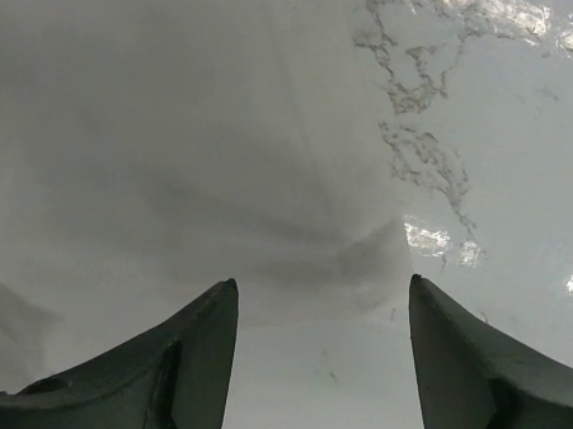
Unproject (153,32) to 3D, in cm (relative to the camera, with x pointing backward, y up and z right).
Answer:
(-14.7, 5.2, -3.8)

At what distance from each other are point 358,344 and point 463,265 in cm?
4.8

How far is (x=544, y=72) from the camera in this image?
5.83 inches

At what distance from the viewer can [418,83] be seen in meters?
0.150

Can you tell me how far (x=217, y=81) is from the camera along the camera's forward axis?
0.497 ft

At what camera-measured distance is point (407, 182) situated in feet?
0.528

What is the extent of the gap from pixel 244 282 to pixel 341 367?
0.166 ft

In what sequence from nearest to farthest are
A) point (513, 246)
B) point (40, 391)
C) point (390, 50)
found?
point (40, 391), point (390, 50), point (513, 246)

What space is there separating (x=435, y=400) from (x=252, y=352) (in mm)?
86

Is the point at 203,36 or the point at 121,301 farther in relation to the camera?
the point at 121,301

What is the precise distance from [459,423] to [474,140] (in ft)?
0.310

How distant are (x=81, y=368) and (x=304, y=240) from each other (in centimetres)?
9.3

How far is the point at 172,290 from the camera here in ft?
0.576

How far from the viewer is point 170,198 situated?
16.4 centimetres

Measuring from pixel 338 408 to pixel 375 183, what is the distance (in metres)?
0.093

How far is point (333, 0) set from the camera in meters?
0.143

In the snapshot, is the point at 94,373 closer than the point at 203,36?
Yes

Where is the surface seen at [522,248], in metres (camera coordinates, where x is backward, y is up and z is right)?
(-0.168, -0.012, 0.083)

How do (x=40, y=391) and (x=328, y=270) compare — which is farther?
(x=328, y=270)

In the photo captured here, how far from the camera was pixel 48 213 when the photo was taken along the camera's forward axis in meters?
0.167

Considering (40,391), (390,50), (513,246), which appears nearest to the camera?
(40,391)

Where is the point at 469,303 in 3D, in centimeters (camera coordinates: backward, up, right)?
(-17.6, -3.3, 6.7)

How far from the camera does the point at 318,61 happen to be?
149mm
